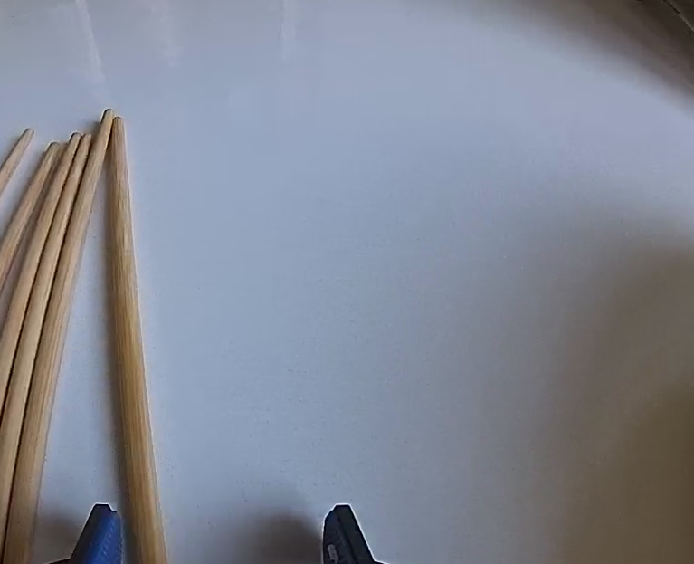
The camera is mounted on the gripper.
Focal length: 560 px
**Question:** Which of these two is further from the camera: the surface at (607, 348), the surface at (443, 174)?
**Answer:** the surface at (443, 174)

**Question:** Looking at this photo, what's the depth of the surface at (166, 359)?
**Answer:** 146mm

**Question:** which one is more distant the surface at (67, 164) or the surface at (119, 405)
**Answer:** the surface at (67, 164)

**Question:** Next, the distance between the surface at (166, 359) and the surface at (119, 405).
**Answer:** 18mm

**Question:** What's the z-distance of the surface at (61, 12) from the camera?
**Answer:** 276mm

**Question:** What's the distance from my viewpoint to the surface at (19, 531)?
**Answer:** 107mm

